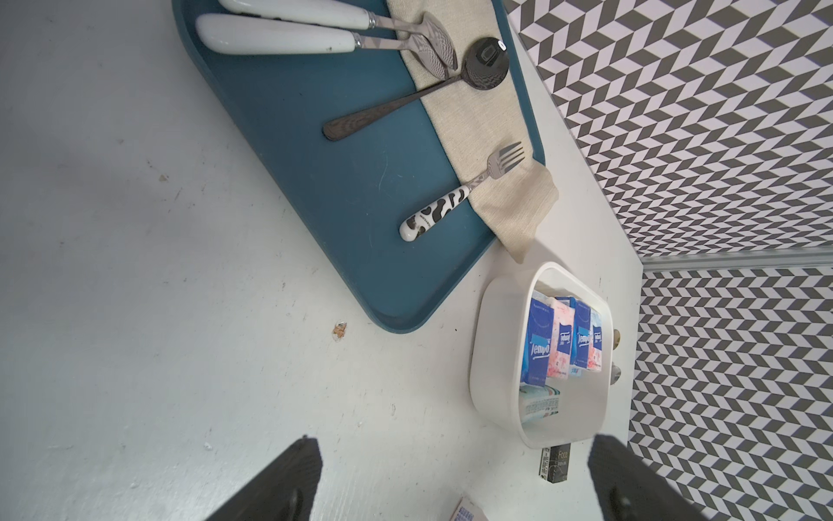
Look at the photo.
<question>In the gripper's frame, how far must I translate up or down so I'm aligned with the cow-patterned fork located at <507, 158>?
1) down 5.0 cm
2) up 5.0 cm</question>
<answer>2</answer>
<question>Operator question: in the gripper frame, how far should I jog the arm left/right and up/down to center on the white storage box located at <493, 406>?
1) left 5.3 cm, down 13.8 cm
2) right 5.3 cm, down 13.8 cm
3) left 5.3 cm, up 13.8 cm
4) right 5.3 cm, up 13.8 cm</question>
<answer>2</answer>
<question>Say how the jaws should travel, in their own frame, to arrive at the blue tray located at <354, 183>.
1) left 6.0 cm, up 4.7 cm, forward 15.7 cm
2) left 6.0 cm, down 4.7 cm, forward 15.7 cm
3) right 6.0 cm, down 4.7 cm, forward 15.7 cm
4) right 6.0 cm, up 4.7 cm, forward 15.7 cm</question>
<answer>1</answer>
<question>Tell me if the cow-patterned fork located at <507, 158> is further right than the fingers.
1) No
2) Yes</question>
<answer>2</answer>
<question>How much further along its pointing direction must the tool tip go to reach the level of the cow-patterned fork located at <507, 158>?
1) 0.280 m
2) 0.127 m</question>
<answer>1</answer>
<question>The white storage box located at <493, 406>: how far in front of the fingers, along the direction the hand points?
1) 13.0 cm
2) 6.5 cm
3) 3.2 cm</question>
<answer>1</answer>
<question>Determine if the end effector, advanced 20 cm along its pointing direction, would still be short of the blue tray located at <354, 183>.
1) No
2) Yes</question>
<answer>1</answer>
